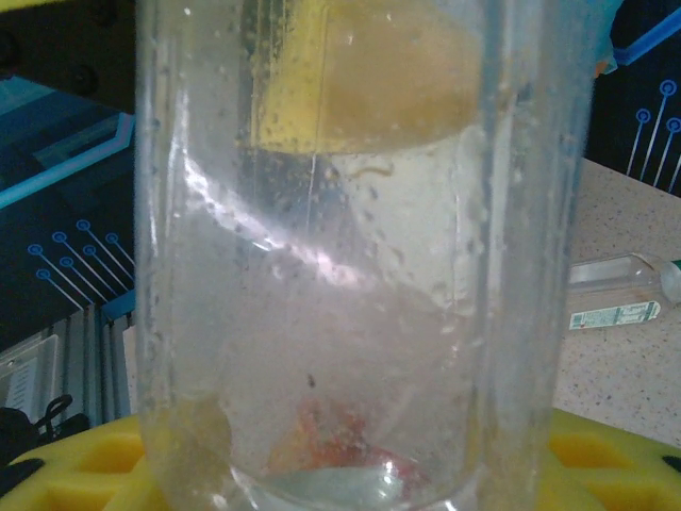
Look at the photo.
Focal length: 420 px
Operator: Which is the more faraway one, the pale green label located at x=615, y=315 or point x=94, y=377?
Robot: point x=94, y=377
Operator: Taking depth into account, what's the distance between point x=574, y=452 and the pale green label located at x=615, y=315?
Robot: 0.386 m
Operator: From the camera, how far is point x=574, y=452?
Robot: 0.071 m
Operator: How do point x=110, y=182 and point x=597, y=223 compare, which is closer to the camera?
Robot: point x=597, y=223
